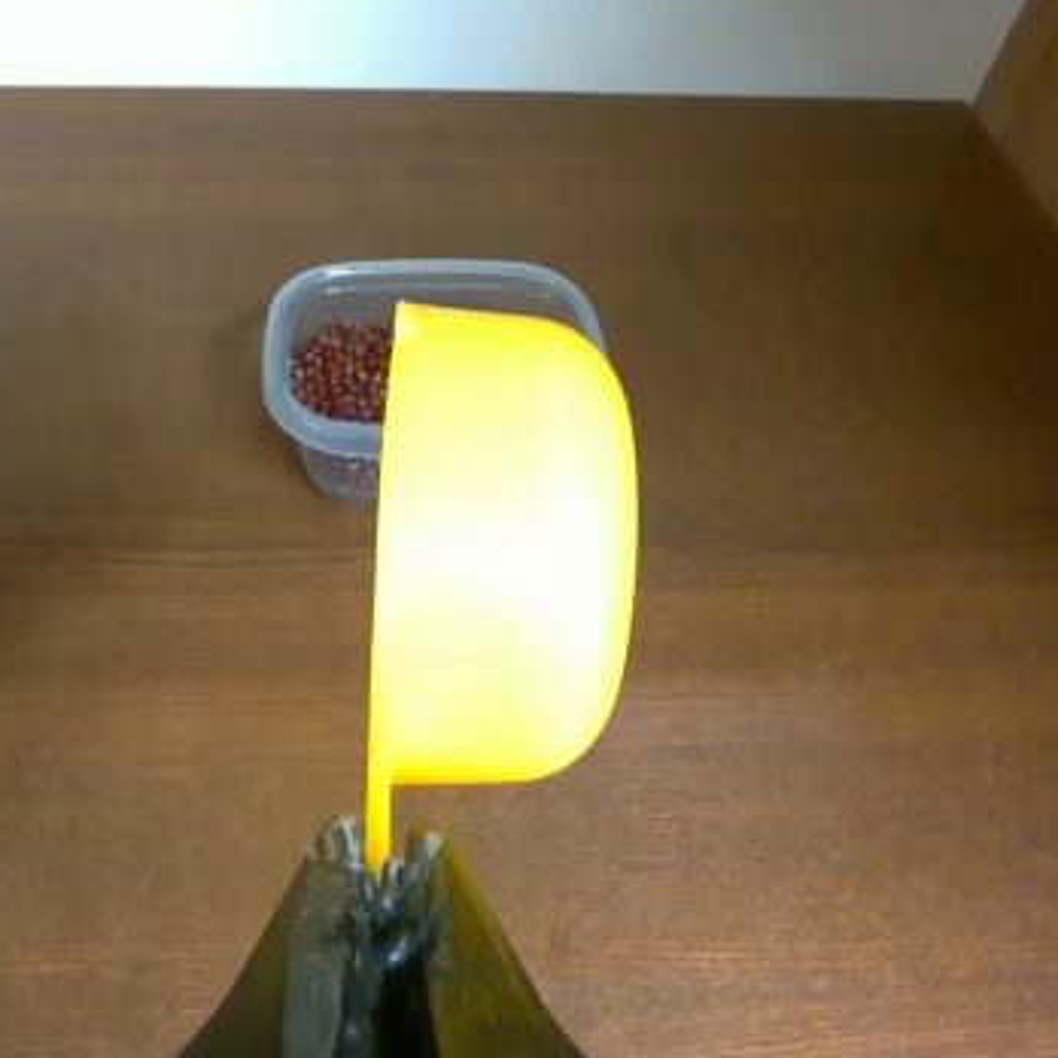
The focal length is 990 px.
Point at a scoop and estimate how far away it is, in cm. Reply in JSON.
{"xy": [509, 506], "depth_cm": 10.3}
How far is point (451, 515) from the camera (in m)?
0.102
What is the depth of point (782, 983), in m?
0.373
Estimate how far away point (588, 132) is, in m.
0.713
